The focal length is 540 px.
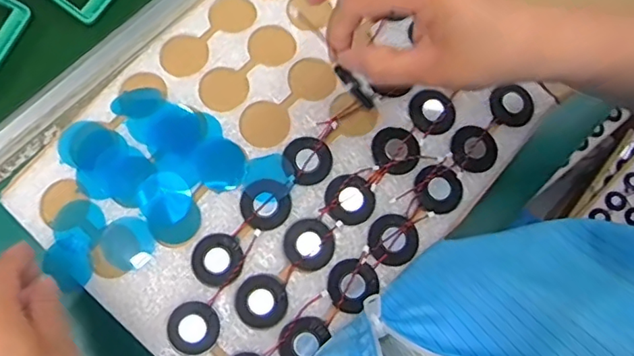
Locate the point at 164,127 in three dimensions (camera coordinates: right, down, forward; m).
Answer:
(-0.104, -0.034, 0.369)

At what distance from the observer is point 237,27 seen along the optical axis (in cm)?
39.5

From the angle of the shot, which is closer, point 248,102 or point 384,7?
point 384,7

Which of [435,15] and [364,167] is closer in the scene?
[435,15]

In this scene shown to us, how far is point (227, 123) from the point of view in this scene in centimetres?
37.2

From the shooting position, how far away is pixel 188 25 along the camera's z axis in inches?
15.48

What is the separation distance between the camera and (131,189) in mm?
361

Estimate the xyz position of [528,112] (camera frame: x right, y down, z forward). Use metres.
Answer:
(0.156, -0.048, 0.396)

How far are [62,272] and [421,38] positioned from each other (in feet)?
0.89

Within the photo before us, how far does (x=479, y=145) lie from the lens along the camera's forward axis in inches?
15.10

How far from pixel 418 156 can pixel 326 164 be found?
65mm

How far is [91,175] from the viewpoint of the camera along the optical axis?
36.4cm

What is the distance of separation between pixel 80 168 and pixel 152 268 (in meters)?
0.09

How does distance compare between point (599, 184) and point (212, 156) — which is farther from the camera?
point (599, 184)

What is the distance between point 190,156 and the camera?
1.197 ft

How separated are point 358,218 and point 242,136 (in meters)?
0.10

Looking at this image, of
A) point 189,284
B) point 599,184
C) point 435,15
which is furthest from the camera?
point 599,184

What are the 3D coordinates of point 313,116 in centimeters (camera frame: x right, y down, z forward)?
(-0.2, -4.3, 37.6)

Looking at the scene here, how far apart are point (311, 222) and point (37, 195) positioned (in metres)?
0.19

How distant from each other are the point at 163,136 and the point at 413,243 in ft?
0.60

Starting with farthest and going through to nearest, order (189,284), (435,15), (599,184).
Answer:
(599,184)
(189,284)
(435,15)

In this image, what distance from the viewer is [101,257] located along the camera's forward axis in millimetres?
354

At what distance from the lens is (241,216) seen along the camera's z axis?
0.36 m
